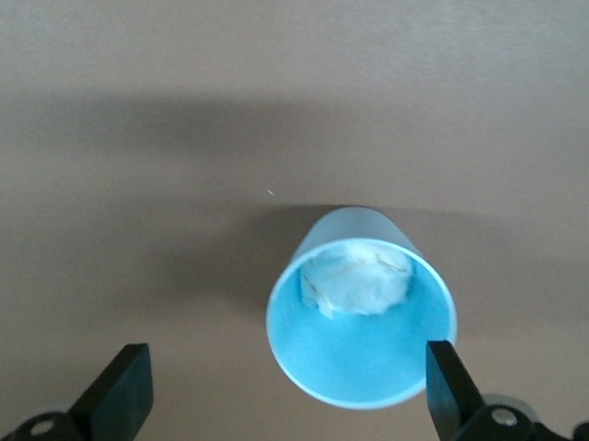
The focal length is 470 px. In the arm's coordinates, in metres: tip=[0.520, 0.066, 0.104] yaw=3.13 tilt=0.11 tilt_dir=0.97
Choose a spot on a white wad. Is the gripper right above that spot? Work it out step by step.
White wad: pixel (356, 279)
Spot straight below the gripper: (308, 259)
Gap right in the image: about 0.025 m
Gap up in the image: about -0.010 m
Image right, in the arm's axes = (cos(yaw), sin(yaw)) = (cos(3.13), sin(3.13)) = (-1.000, 0.012)
Image up, in the arm's axes = (-sin(yaw), cos(yaw)) = (-0.012, -1.000)
Move = gap right * image right + gap up * image up = 0.025 * (-1.000, 0.012) + (-0.010) * (-0.012, -1.000) = (-0.025, 0.010) m
Target = tip + move = (0.520, 0.066) + (-0.025, 0.010) = (0.495, 0.076) m
Distance to move = sqrt((-0.025)^2 + 0.010^2) = 0.027 m
Lined up (within 0.02 m)? 0.027 >= 0.02, so no
